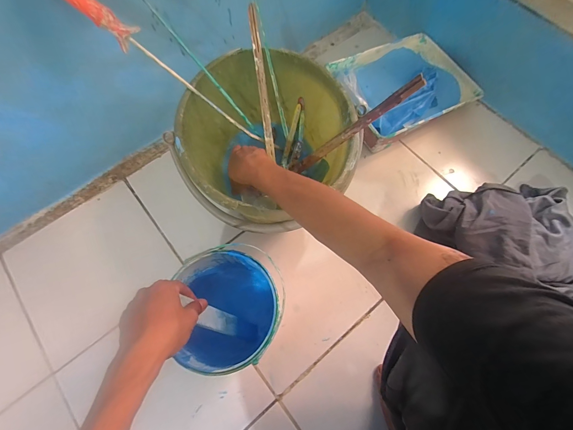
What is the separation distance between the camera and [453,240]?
1.892ft

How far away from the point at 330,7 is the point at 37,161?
83.7 cm

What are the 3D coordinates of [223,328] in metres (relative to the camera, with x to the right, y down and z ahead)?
(-0.100, 0.181, 0.442)

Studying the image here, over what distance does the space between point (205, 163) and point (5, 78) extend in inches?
13.66

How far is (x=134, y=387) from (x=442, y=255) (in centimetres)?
30.8

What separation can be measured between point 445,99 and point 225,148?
0.59 m

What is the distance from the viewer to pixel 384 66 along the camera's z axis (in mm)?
802

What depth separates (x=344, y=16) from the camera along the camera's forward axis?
84.5 cm

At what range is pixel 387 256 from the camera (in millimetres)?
273

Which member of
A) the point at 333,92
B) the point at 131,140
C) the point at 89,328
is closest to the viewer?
the point at 333,92

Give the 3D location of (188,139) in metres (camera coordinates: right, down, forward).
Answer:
(-0.170, -0.132, 0.479)

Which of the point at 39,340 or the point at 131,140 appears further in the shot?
the point at 131,140

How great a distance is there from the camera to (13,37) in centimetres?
42.8

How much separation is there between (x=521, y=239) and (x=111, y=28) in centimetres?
77.4

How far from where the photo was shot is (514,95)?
84.0 cm

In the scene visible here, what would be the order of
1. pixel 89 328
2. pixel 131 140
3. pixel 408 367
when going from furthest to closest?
1. pixel 131 140
2. pixel 89 328
3. pixel 408 367

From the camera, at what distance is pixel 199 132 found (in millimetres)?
528

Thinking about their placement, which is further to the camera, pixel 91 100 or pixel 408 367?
pixel 91 100

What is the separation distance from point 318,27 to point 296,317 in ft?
2.65

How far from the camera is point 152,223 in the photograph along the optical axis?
25.68 inches

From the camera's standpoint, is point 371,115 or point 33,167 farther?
point 33,167

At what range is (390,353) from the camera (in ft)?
0.99

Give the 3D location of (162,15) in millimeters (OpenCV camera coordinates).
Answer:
(-235, -380, 526)
